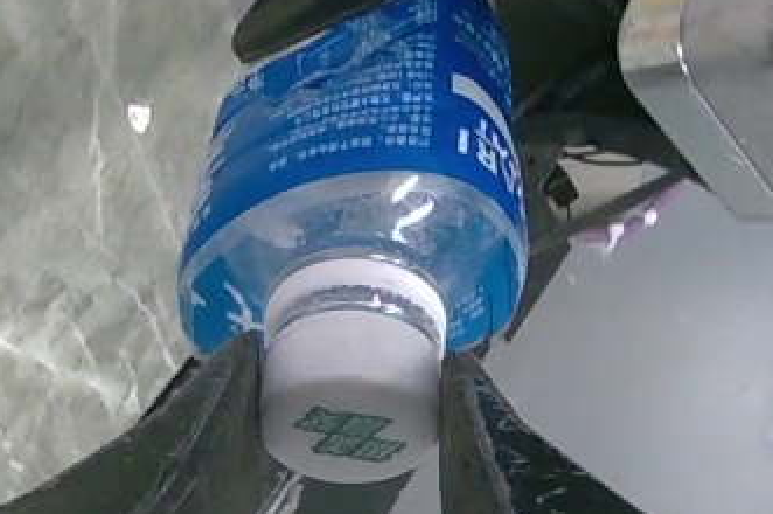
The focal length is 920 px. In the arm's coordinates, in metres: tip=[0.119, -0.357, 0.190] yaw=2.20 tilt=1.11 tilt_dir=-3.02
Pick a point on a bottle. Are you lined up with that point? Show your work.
Bottle: pixel (356, 234)
Where the gripper would land if lowered straight down: (226, 345)
Gap right in the image ≈ 0.001 m
Gap up in the image ≈ 0.020 m
Image right, in the arm's axes = (cos(yaw), sin(yaw)) = (cos(2.20), sin(2.20)) = (-0.589, 0.808)
Image up, in the arm's axes = (-sin(yaw), cos(yaw)) = (-0.808, -0.589)
Move = gap right × image right + gap up × image up = 0.001 × (-0.589, 0.808) + 0.020 × (-0.808, -0.589) = (-0.017, -0.011) m
Goal = tip + move = (0.119, -0.357) + (-0.017, -0.011) = (0.102, -0.368) m
Distance to move = √((-0.017)² + (-0.011)²) = 0.02025 m
Lined up (within 0.02 m)? 0.02025 ≥ 0.02, so no
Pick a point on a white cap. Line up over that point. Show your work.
White cap: pixel (349, 377)
Where the gripper would land if lowered straight down: (226, 345)
Gap right in the image ≈ -0.013 m (measured in the arm's xy plane; from this camera angle, the point appears right of the landing spot)
Gap up in the image ≈ -0.001 m
Image right, in the arm's axes = (cos(yaw), sin(yaw)) = (cos(2.20), sin(2.20)) = (-0.589, 0.808)
Image up, in the arm's axes = (-sin(yaw), cos(yaw)) = (-0.808, -0.589)
Move = gap right × image right + gap up × image up = -0.013 × (-0.589, 0.808) + (-0.001) × (-0.808, -0.589) = (0.008, -0.010) m
Goal = tip + move = (0.119, -0.357) + (0.008, -0.010) = (0.127, -0.367) m
Distance to move = √(0.008² + (-0.010)²) = 0.013 m
Lined up already (within 0.02 m)? 0.013 < 0.02, so yes
